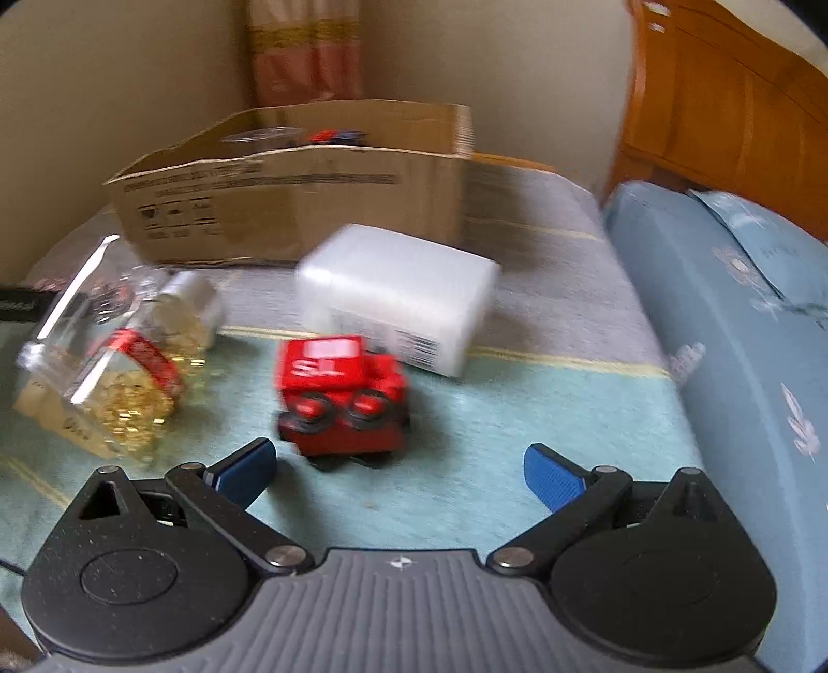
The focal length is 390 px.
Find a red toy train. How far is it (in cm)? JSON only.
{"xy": [343, 393], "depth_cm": 14.1}
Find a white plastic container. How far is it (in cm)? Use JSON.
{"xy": [418, 297], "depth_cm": 16.7}
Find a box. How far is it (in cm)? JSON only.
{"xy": [191, 202], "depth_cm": 21.2}
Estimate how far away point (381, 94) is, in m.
0.924
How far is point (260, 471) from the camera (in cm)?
11.8
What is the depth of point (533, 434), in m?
0.164
